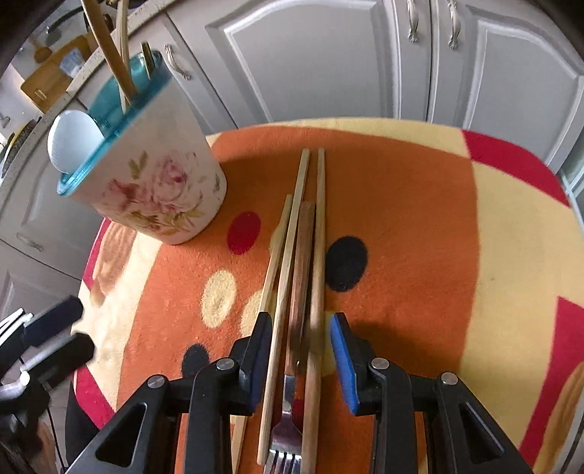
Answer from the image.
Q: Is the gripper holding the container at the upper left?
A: No, it is not.
Q: Estimate the camera's range to the point at <339, 151>.
A: 19 centimetres
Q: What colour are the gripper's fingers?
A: Black.
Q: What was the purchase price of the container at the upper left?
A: The photo cannot tell.
Q: which is nearer, the point at <438, 155> or the metal fork at <290, 420>
A: The metal fork at <290, 420>
